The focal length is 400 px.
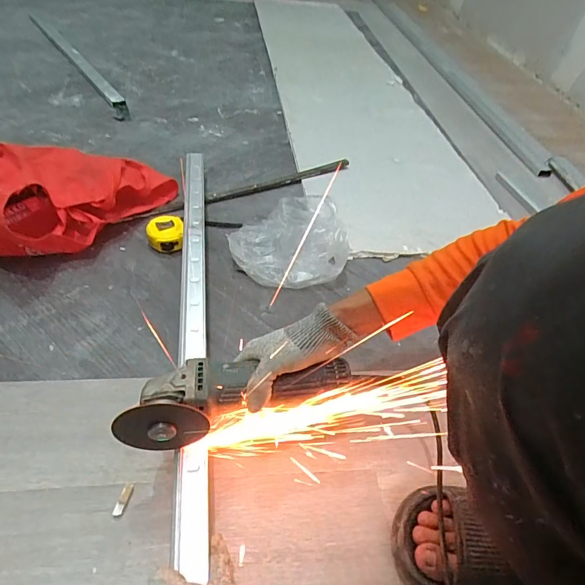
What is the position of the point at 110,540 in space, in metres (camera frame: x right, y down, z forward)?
(-0.209, 0.285, 0.463)

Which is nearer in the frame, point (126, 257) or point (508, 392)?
point (508, 392)

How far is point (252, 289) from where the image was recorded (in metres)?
0.761

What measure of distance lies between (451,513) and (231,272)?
53.1cm

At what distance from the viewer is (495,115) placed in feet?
4.983

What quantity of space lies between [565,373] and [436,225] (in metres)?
0.863

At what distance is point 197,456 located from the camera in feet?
1.554

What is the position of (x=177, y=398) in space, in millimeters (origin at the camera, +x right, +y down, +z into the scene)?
(-129, 119, 450)

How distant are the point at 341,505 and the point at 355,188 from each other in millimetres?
727

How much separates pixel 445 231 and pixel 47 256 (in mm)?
840

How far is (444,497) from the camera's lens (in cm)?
50.0

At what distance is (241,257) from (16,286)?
0.398m

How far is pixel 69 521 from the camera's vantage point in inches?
18.68

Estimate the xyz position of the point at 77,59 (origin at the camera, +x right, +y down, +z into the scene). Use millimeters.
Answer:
(-766, -830, 1434)

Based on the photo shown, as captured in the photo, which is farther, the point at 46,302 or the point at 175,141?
the point at 175,141

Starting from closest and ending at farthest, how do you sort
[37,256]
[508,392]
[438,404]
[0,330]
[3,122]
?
[508,392], [438,404], [0,330], [37,256], [3,122]

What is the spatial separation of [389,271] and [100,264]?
57.3 cm

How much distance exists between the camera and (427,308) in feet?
1.551

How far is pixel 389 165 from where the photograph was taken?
110.6 cm

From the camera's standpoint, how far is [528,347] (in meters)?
0.163

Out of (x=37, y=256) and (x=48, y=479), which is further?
(x=37, y=256)

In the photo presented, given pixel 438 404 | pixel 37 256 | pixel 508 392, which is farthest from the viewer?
pixel 37 256

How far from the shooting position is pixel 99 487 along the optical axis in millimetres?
503
